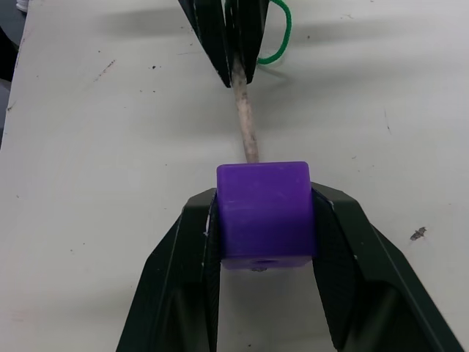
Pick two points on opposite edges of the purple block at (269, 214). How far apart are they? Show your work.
True span ≈ 2.6 cm
Edge pixels: (220, 218), (312, 212)
Apparent span = sqrt((312 - 220)^2 + (218 - 212)^2) = 92 px
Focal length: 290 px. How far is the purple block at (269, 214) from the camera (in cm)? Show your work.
Distance = focal length * true span / apparent span = 290 * 2.6 / 92 = 8.2 cm
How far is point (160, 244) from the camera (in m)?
0.067
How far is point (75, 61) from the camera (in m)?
0.140
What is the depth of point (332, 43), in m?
0.136
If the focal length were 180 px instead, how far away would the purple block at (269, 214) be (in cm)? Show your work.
Distance = focal length * true span / apparent span = 180 * 2.6 / 92 = 5.1 cm
